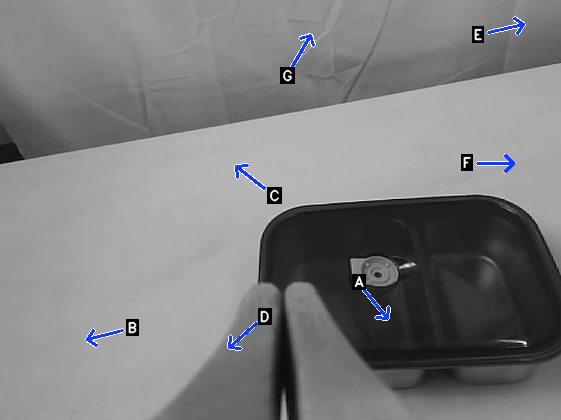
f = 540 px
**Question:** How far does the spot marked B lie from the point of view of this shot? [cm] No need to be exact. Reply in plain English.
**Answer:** The distance between the lens and the spot marked B is 49 centimetres.

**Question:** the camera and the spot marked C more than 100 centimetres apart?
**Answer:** no

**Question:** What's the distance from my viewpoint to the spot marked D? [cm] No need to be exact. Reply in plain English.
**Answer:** The z-distance from the camera to the spot marked D is 9 centimetres.

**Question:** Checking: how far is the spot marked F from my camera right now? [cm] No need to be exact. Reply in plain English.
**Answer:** Along the camera's viewing axis, the spot marked F is 59 centimetres out.

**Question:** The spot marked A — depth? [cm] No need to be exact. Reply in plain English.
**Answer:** The depth of the spot marked A is 41 centimetres.

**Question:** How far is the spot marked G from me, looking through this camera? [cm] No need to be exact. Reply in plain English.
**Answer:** The range from the camera to the spot marked G is 70 centimetres.

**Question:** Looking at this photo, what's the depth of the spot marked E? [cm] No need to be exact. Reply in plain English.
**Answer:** The range from the camera to the spot marked E is 74 centimetres.

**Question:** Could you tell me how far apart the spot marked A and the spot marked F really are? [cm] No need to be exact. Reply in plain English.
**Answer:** The vector from the spot marked A to the spot marked F has a length of 28 centimetres.

